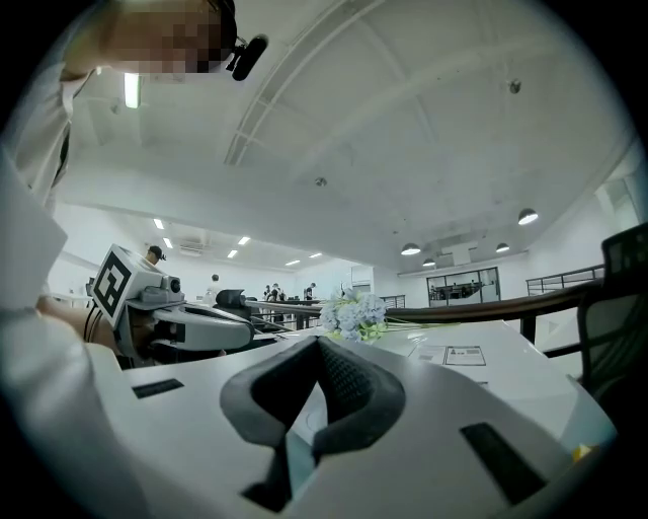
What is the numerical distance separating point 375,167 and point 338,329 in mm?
3136

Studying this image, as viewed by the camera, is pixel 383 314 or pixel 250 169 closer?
pixel 383 314

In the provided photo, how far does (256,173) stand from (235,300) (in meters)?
2.298

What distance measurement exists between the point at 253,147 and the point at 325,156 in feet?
3.926

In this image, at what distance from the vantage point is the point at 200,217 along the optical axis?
203.2 centimetres

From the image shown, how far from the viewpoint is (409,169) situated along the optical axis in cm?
257.7

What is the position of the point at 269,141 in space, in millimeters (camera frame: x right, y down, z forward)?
(-850, -1847, 1975)

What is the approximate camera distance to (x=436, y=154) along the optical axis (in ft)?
7.128

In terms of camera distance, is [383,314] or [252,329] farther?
[383,314]

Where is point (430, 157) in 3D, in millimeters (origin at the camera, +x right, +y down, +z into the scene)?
(2058, -1957, 2267)

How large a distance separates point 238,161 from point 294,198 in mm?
1215

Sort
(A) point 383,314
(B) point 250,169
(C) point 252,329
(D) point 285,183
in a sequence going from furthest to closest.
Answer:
(D) point 285,183
(B) point 250,169
(A) point 383,314
(C) point 252,329

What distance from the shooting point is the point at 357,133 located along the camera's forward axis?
200.1 cm

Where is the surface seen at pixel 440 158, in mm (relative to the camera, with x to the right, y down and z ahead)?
(2283, -1964, 2228)

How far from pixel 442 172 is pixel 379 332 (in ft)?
12.773

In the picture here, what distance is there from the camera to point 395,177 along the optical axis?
2764mm

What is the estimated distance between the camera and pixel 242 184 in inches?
91.13

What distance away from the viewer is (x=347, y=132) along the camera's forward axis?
196.7 cm

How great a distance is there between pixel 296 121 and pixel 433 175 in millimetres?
2906

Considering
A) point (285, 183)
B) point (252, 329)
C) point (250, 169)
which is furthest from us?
point (285, 183)

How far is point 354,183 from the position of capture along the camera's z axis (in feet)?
9.503

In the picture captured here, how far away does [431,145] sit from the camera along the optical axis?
6.663 ft
